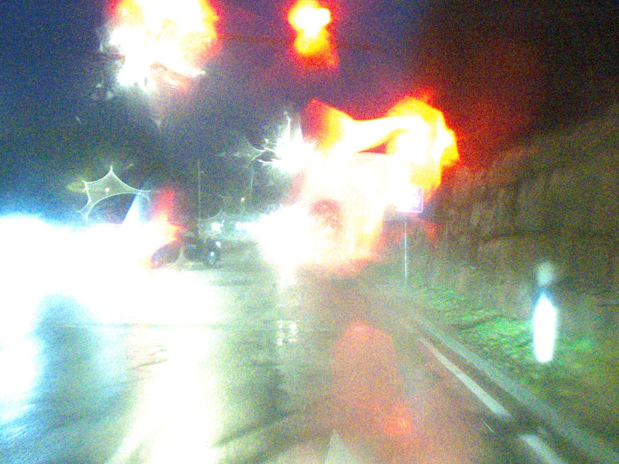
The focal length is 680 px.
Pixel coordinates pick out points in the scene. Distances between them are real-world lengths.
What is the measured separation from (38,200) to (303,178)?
175 ft

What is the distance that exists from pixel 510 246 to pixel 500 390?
3650mm

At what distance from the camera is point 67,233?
2519 cm

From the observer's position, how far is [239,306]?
12568mm

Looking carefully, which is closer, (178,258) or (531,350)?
(531,350)

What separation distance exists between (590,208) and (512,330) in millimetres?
1861

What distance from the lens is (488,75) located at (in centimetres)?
2004

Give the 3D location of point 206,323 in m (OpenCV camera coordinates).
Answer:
(-1.60, 1.35, 10.59)

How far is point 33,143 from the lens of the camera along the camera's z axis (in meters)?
24.6

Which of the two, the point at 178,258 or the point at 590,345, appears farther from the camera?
the point at 178,258

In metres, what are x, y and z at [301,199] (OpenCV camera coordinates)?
(-0.96, -3.50, 77.27)

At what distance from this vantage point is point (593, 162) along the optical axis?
7602 mm

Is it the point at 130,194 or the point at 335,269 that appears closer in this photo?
the point at 335,269

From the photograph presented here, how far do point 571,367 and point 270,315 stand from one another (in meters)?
6.03

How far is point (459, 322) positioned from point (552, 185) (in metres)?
2.51

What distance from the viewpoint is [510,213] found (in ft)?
32.9

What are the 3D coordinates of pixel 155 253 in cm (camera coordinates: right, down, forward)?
(-519, 68, 2299)

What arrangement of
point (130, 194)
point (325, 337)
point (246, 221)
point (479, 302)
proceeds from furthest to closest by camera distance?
point (246, 221)
point (130, 194)
point (479, 302)
point (325, 337)

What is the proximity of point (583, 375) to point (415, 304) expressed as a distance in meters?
6.56

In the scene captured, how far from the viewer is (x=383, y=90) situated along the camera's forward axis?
1617 centimetres

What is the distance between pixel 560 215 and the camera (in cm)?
846

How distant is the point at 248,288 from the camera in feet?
54.5

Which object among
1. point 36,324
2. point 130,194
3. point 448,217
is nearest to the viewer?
point 36,324
